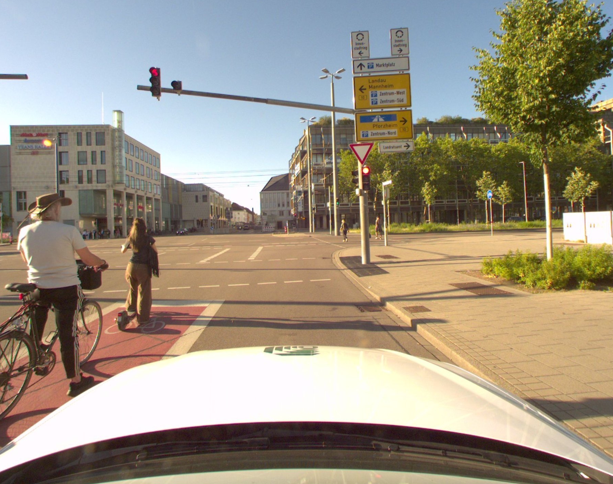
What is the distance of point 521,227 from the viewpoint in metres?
32.4

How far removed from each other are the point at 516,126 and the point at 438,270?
3.87 meters

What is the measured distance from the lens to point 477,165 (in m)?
58.4

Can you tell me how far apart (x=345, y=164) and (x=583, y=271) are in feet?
167

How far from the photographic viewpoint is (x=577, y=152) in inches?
2396

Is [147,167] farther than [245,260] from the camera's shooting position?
Yes

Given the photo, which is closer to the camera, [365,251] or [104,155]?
[365,251]

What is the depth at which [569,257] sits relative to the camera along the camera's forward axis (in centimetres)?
710

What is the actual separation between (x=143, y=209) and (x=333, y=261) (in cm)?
7356

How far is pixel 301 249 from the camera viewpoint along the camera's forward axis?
17532 mm

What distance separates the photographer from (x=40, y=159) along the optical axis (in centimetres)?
5688

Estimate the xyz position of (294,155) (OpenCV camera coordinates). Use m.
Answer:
(-2.85, -19.80, 75.97)

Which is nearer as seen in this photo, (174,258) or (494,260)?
(494,260)

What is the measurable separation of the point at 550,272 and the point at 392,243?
14127 mm

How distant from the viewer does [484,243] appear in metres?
17.6

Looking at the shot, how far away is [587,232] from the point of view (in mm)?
16040

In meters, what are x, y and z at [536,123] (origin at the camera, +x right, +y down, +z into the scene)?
(4.97, -2.54, 7.37)

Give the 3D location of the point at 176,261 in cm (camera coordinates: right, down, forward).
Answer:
(-509, 77, 1278)

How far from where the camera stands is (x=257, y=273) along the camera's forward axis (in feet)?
32.3

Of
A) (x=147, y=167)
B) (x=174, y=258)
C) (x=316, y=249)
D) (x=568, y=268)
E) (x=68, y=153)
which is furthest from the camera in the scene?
(x=147, y=167)

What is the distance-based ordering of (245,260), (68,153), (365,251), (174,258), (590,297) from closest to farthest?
(590,297), (245,260), (174,258), (365,251), (68,153)

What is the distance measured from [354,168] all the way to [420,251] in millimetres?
43731

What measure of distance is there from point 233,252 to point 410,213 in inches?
2658
